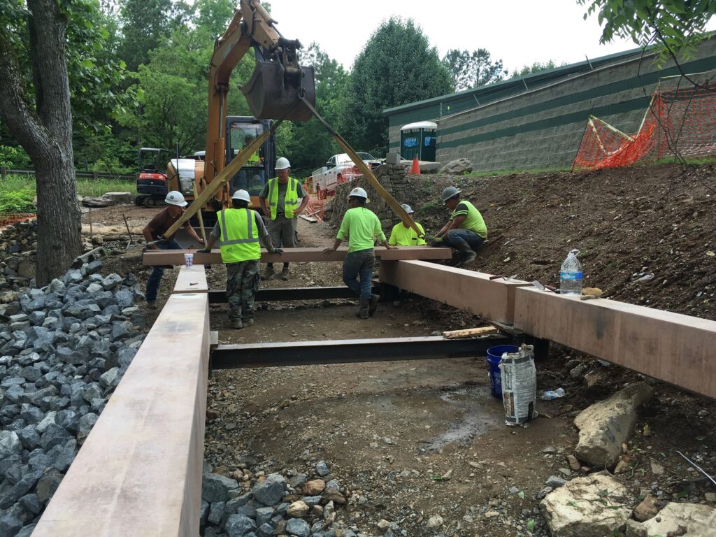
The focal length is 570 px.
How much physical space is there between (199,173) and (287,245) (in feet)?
11.4

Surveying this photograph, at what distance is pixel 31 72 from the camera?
1183cm

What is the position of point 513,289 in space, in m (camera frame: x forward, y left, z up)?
(5.05, -1.38, -0.19)

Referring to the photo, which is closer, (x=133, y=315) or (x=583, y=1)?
(x=583, y=1)

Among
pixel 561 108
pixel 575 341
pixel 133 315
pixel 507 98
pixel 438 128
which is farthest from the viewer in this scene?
pixel 438 128

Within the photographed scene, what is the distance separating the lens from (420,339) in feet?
16.3

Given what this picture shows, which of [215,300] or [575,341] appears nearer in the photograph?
[575,341]

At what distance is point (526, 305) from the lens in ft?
15.9

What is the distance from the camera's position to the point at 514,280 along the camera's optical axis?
5.32 m

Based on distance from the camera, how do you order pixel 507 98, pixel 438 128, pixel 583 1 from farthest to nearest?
pixel 438 128
pixel 507 98
pixel 583 1

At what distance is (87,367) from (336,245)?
10.8 feet

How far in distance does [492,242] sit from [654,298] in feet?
12.2

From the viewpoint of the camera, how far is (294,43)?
6.52 meters

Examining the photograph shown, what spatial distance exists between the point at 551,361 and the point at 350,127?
105 feet

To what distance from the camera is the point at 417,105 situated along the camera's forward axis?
2916 cm

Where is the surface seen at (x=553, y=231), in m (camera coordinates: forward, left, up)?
(7.73, -2.65, 0.51)

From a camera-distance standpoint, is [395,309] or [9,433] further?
[395,309]

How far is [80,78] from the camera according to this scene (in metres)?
11.3

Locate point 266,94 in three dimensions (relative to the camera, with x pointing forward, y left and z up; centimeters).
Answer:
(634, 102, 194)

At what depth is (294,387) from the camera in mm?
5227

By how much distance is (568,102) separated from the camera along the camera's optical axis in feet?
46.3

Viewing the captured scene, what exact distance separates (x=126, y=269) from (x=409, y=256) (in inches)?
194

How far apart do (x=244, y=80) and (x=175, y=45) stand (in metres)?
4.76
